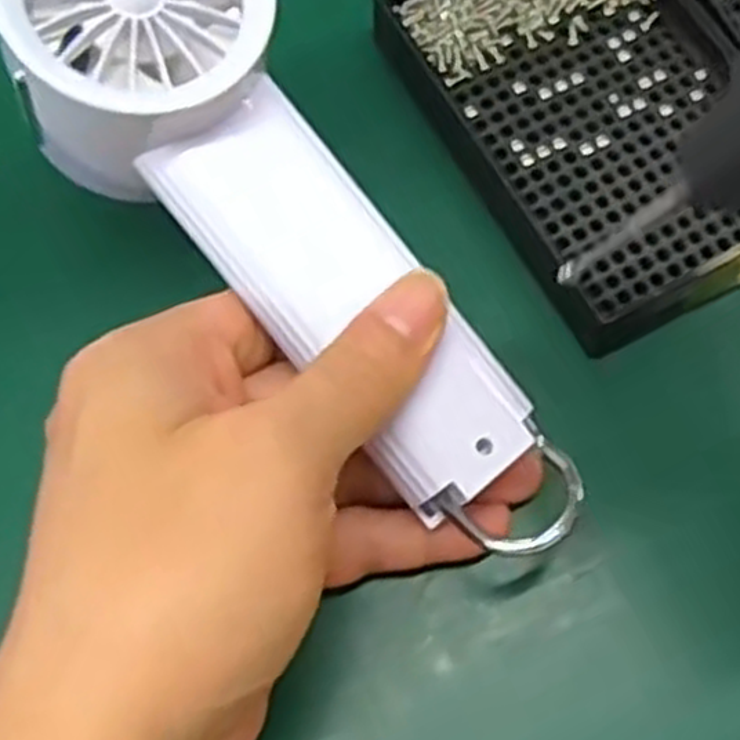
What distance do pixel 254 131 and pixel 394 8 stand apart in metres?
0.099

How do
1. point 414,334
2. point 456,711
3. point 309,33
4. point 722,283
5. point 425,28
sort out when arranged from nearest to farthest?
point 414,334 → point 456,711 → point 722,283 → point 425,28 → point 309,33

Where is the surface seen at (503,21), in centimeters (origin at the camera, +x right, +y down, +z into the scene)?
(4.3, -11.3, 33.0)

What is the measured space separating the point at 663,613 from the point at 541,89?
202 mm

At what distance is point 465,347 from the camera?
0.836ft

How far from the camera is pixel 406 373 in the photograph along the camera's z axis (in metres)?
0.236

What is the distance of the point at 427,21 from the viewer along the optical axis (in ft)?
1.079

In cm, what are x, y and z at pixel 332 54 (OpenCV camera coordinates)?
(-1.4, -12.2, 40.2)

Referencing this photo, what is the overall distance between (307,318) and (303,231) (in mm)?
22

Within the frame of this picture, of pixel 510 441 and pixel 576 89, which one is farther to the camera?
pixel 576 89

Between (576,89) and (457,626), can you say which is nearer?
(457,626)

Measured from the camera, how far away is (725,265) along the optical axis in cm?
29.4

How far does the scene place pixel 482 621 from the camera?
0.272 m

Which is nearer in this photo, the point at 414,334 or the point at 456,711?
the point at 414,334

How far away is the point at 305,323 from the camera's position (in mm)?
251

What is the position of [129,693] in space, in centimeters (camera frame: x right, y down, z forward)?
(-4.4, 6.0, 19.1)

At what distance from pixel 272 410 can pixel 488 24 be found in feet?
0.588

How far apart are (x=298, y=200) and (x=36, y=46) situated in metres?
0.067

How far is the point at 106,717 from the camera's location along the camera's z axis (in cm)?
19.1

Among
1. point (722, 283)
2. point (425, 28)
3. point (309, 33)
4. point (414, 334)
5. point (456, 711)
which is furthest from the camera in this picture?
point (309, 33)

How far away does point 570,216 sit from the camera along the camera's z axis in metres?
0.305

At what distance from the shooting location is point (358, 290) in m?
0.253

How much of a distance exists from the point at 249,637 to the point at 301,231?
0.335 ft
